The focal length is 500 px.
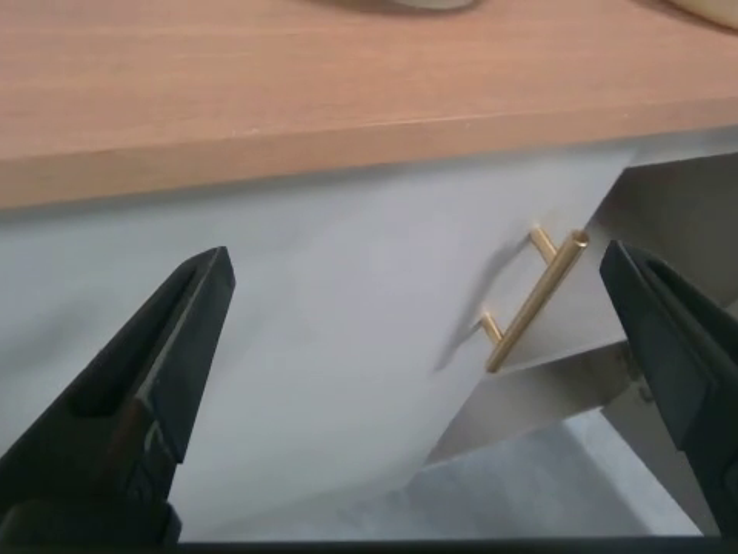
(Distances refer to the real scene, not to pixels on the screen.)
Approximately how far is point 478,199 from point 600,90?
8.4 cm

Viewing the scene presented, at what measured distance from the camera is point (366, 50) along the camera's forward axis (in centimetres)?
16.3

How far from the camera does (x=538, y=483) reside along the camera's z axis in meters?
0.878

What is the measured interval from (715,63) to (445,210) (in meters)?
0.136

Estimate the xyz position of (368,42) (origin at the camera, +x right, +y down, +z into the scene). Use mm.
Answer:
(0, -78, 166)

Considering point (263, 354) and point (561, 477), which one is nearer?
point (263, 354)

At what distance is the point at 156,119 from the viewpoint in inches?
4.79

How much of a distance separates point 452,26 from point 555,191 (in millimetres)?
121

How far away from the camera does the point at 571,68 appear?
18.5cm

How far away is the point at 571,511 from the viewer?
0.858 meters

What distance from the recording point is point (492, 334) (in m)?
0.378

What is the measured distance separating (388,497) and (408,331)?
0.583 m

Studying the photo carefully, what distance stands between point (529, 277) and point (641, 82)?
18.2cm

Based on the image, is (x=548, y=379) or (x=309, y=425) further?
(x=548, y=379)

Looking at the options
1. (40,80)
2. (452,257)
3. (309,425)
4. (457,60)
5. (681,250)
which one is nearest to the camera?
(40,80)

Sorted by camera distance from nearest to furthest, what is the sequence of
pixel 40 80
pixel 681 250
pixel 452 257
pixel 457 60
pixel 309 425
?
pixel 40 80 < pixel 457 60 < pixel 452 257 < pixel 309 425 < pixel 681 250

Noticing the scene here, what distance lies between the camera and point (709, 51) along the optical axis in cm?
22.7

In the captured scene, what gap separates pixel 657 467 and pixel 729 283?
1.100 ft

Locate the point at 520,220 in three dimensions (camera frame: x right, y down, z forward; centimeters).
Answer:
(8.7, -3.2, 28.6)

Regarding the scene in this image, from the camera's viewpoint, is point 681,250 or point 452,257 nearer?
point 452,257

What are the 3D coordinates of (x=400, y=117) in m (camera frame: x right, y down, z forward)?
(0.009, -0.046, 0.144)

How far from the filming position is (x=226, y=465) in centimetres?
44.4

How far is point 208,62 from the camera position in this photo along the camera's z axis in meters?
0.140
